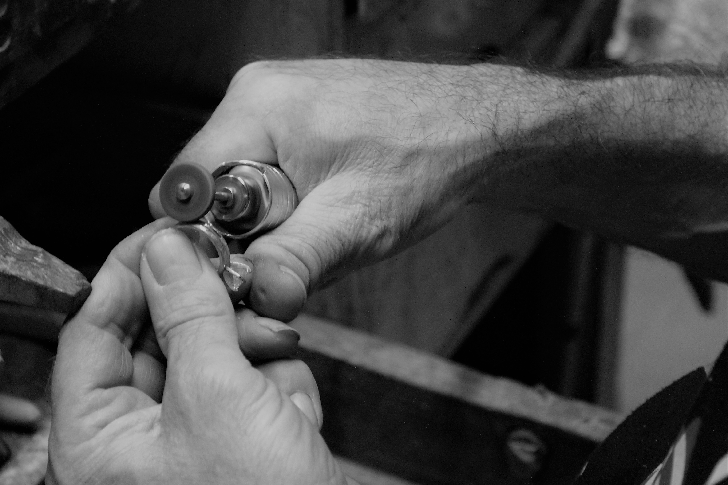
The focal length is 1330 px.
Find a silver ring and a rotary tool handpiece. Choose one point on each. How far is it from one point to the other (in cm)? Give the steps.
Silver ring: pixel (210, 235), depth: about 46.8 cm
Rotary tool handpiece: pixel (226, 210), depth: about 47.9 cm
Gap in the image plane: about 1.0 cm
Depth gap = 47.9 - 46.8 = 1.1 cm
Distance = sqrt(gap in the image plane^2 + depth gap^2) = sqrt(1.0^2 + 1.1^2) = 1.5 cm
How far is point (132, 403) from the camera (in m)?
0.447
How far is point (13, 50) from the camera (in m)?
0.499
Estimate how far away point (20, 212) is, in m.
0.674
